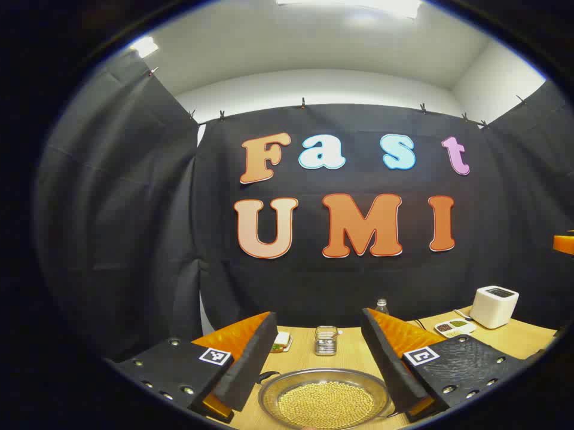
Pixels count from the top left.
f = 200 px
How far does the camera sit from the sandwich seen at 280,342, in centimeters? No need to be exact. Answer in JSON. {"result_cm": 54}
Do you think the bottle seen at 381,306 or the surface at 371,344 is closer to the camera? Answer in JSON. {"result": "surface at 371,344"}
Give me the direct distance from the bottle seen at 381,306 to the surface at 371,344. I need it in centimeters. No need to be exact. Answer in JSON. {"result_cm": 55}
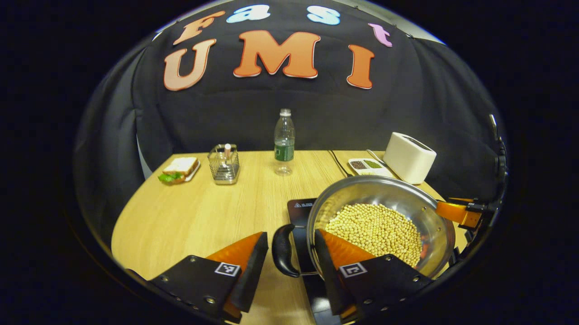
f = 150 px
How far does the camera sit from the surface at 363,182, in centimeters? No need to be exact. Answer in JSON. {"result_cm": 25}
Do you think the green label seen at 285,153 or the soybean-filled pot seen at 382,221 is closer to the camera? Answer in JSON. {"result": "soybean-filled pot"}
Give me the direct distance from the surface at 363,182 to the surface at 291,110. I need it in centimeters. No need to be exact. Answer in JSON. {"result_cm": 52}
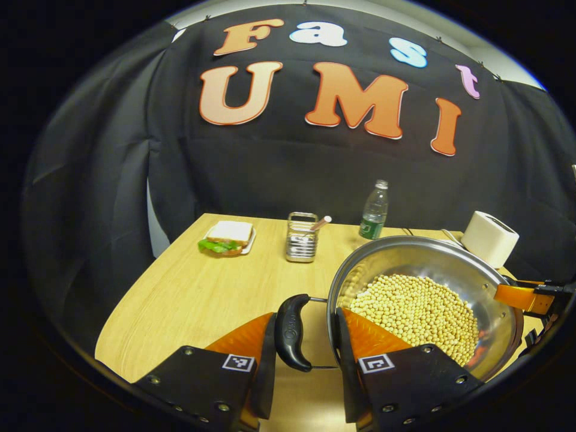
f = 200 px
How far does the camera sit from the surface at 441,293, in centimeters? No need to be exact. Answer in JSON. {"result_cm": 19}
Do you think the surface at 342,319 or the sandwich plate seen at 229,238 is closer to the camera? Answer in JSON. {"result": "surface at 342,319"}
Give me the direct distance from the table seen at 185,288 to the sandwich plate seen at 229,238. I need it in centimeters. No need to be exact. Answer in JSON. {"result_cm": 18}
